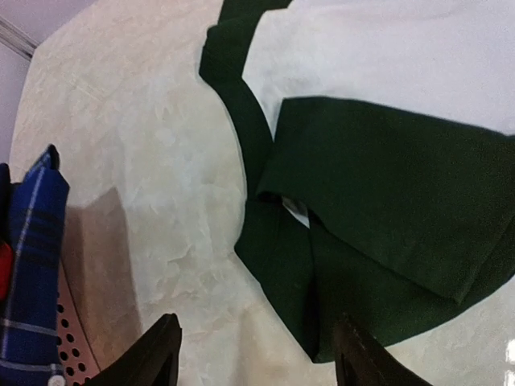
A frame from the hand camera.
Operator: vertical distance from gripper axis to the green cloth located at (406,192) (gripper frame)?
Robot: up 1.5 centimetres
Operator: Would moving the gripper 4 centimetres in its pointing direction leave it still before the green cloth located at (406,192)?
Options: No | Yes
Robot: Yes
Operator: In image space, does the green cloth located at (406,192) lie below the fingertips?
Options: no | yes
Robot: no
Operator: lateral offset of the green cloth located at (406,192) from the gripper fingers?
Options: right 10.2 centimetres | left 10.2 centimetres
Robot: right 10.2 centimetres
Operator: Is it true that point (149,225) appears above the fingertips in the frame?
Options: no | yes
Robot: yes
